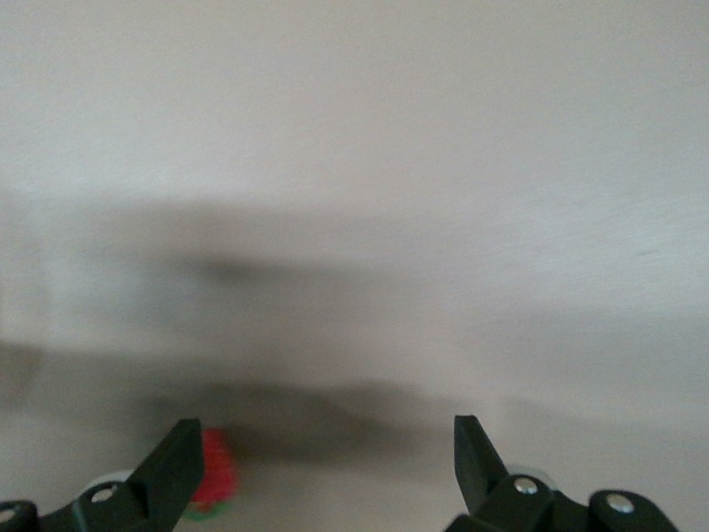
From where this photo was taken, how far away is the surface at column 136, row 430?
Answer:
It's roughly 21 centimeters from the lens.
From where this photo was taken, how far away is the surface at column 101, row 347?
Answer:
It's roughly 22 centimeters from the lens.
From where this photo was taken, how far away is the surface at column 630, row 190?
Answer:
It's roughly 18 centimeters from the lens.
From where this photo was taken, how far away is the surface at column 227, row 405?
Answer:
It's roughly 21 centimeters from the lens.
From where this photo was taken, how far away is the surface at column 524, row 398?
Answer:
It's roughly 19 centimeters from the lens.
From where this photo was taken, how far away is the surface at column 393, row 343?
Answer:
It's roughly 20 centimeters from the lens.
